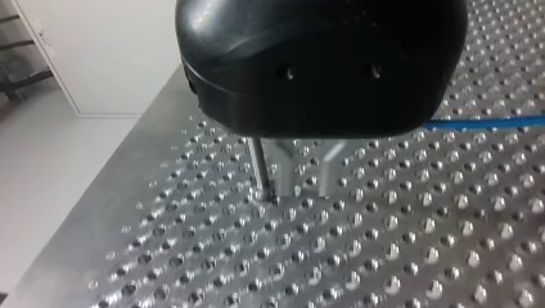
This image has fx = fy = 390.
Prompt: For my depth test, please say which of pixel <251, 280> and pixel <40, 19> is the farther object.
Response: Pixel <40, 19> is farther.

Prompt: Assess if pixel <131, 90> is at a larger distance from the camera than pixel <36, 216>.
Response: yep

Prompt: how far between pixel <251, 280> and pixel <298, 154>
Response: About 10.5 cm.

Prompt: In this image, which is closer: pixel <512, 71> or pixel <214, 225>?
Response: Going with pixel <214, 225>.

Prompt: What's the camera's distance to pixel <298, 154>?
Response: 28.6 cm.

